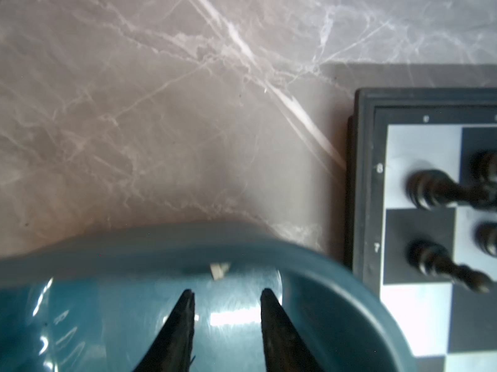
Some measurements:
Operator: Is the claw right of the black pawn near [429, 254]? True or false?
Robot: False.
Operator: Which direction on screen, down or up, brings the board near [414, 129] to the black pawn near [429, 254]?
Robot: Down.
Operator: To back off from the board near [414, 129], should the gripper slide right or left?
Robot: Left.
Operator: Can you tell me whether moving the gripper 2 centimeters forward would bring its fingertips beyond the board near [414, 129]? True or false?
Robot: False.
